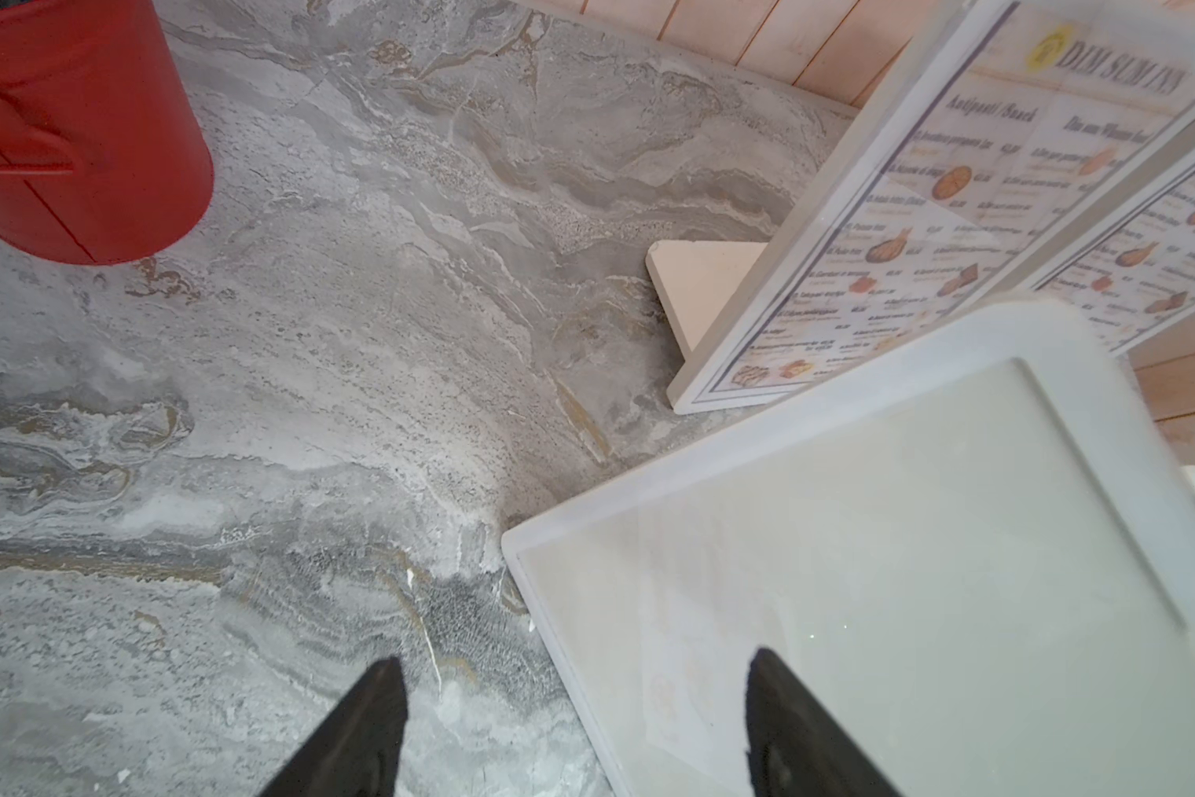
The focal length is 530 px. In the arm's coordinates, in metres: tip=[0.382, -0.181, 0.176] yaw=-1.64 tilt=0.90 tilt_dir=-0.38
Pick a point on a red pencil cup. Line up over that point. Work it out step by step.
Red pencil cup: pixel (30, 104)
Going straight down, the gripper lands at: (446, 630)
Error right in the image ≈ -0.149 m
Error up in the image ≈ 0.143 m
Image right, in the arm's axes = (cos(yaw), sin(yaw)) = (cos(-1.64), sin(-1.64)) = (-0.069, -0.998)
Image up, in the arm's axes = (-sin(yaw), cos(yaw)) = (0.998, -0.069)
Move = error right · image right + error up · image up = -0.149 · (-0.069, -0.998) + 0.143 · (0.998, -0.069) = (0.153, 0.139) m
Target = tip + move = (0.382, -0.181) + (0.153, 0.139) = (0.535, -0.042) m
Distance to move = √(0.153² + 0.139²) = 0.207 m
Lined up before moving (within 0.02 m)? 0.207 ≥ 0.02, so no
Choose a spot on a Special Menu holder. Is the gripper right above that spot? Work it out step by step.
Special Menu holder: pixel (1051, 75)
Going straight down, the gripper lands at: (446, 630)
Error right in the image ≈ 0.159 m
Error up in the image ≈ 0.164 m
Image right, in the arm's axes = (cos(yaw), sin(yaw)) = (cos(-1.64), sin(-1.64)) = (-0.069, -0.998)
Image up, in the arm's axes = (-sin(yaw), cos(yaw)) = (0.998, -0.069)
Move = error right · image right + error up · image up = 0.159 · (-0.069, -0.998) + 0.164 · (0.998, -0.069) = (0.153, -0.170) m
Target = tip + move = (0.382, -0.181) + (0.153, -0.170) = (0.535, -0.351) m
Distance to move = √(0.153² + (-0.170)²) = 0.229 m
Lined up (within 0.02 m)? 0.229 ≥ 0.02, so no
